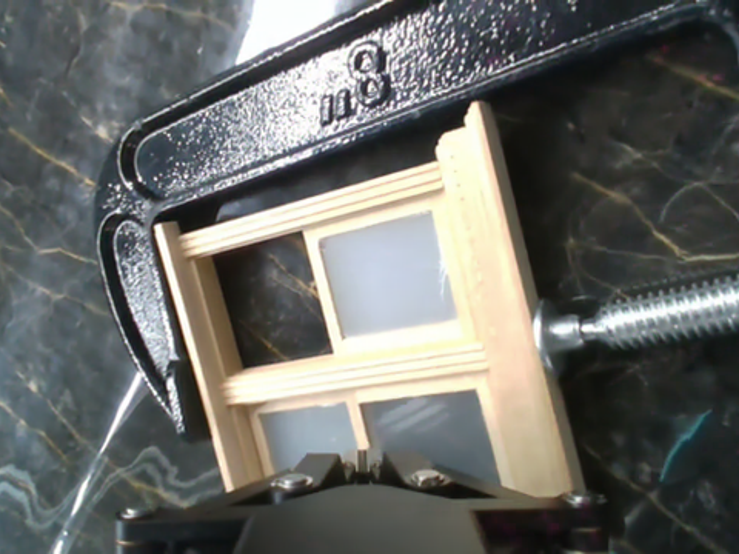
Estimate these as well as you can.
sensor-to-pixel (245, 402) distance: 28.5 centimetres
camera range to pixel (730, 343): 21.0 centimetres
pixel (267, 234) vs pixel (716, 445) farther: pixel (267, 234)
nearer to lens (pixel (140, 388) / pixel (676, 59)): pixel (676, 59)
